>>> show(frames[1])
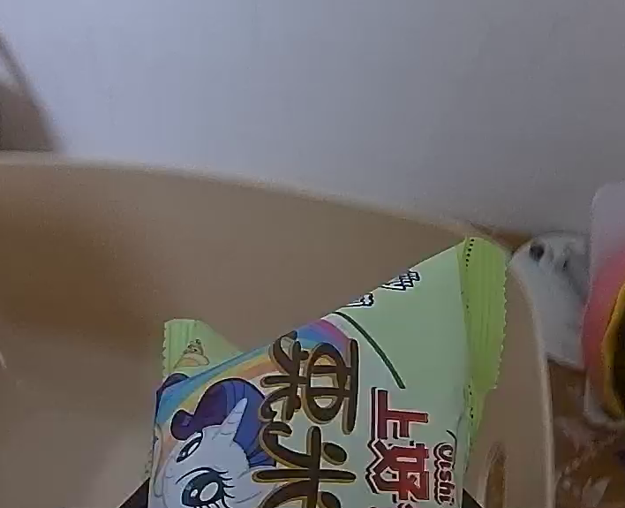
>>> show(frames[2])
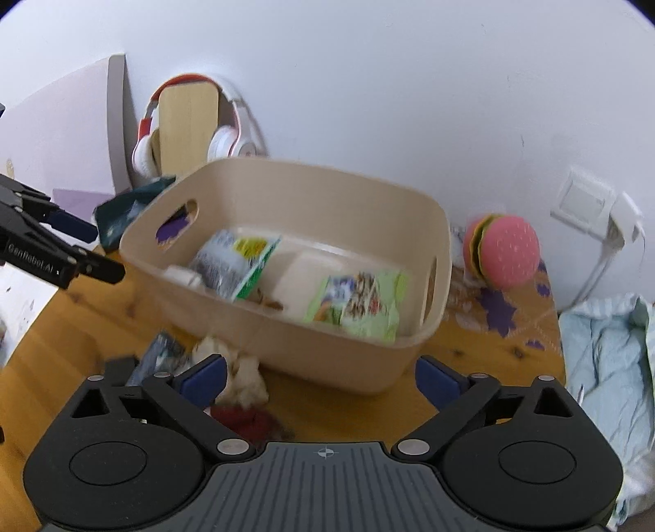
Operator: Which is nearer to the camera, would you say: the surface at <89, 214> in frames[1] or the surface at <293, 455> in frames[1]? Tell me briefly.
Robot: Should be the surface at <293, 455> in frames[1].
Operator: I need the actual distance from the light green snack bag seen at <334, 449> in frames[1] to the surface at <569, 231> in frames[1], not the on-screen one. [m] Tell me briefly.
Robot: 0.298 m
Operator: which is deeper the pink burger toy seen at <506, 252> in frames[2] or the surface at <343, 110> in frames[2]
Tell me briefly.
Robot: The surface at <343, 110> in frames[2], it's more distant.
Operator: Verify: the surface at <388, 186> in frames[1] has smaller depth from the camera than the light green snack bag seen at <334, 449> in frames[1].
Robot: no
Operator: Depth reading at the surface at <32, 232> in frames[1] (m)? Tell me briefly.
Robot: Estimated at 0.272 m.
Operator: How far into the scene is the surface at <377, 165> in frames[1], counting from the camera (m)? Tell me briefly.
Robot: Roughly 0.343 m.
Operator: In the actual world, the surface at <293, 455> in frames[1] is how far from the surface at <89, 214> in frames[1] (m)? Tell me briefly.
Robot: They're about 0.191 m apart.
